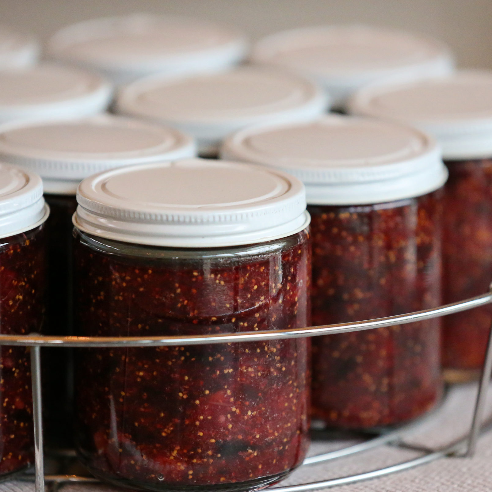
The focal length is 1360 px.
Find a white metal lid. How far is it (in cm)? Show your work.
Position in the image: (192, 204)
Edge pixels: (80, 204), (306, 204)
Span in pixels = 306 - 80 = 226 px
Real span ~ 7.0 cm
Distance = focal length * real span / span in pixels = 1360 * 7.0 / 226 = 42.1 cm
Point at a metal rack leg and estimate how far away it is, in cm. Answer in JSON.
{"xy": [37, 431], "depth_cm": 42.7}
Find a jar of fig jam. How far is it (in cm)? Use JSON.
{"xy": [192, 289], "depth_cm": 41.1}
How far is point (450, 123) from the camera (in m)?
0.51
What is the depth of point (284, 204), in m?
0.42
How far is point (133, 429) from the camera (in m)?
0.43
